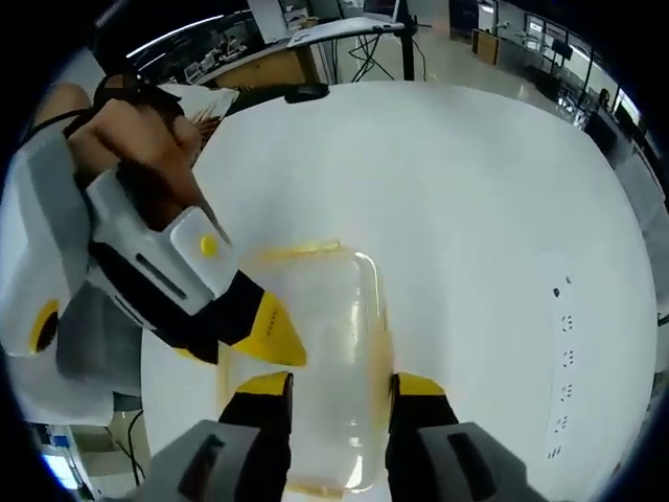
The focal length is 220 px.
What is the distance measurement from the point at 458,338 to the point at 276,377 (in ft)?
0.540

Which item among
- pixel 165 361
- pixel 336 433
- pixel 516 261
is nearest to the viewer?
pixel 336 433

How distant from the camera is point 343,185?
0.847ft

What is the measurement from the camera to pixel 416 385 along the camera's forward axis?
85 mm

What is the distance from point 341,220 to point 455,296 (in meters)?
0.145

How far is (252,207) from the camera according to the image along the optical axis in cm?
27.4

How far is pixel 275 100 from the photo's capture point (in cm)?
40.2

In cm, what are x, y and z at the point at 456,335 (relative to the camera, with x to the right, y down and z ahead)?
(11.2, 6.3, 17.7)

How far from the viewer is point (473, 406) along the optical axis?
0.149 metres

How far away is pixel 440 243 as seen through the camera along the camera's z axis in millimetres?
211

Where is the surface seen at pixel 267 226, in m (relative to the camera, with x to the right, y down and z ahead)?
(-0.084, -0.051, 0.258)

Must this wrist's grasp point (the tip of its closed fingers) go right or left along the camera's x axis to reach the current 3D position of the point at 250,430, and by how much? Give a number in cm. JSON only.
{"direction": "left", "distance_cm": 3.7}

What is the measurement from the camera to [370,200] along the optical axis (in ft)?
0.800

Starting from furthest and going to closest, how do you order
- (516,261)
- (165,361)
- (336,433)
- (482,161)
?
(482,161), (165,361), (516,261), (336,433)

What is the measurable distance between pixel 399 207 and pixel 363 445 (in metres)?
0.250

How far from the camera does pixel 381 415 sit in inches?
6.48

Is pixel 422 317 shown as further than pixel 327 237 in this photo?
No

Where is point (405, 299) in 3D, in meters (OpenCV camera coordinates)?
(0.065, 0.030, 0.199)

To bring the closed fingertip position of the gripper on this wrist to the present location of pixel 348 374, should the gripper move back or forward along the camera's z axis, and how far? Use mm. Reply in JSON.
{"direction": "forward", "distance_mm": 56}

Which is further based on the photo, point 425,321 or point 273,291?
point 273,291

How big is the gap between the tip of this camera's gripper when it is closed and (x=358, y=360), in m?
0.066

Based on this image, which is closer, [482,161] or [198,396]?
[198,396]

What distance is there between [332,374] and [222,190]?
308 millimetres

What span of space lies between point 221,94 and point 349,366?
101.5 centimetres

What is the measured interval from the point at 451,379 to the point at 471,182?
23.3cm

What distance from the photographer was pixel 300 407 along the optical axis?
0.179 m

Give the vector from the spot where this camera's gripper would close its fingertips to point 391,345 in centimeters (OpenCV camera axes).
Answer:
(3.9, 1.5, 5.9)
